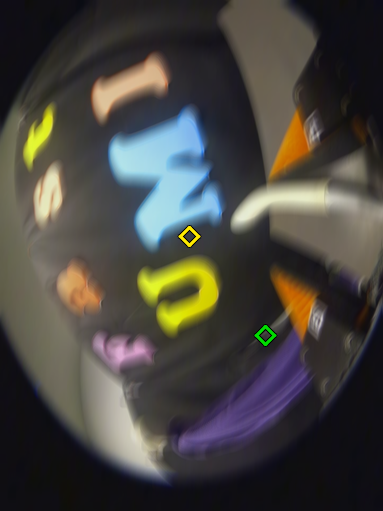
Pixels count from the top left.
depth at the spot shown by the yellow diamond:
58.0cm
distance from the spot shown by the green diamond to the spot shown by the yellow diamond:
77.6cm
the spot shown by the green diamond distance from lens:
85.1cm
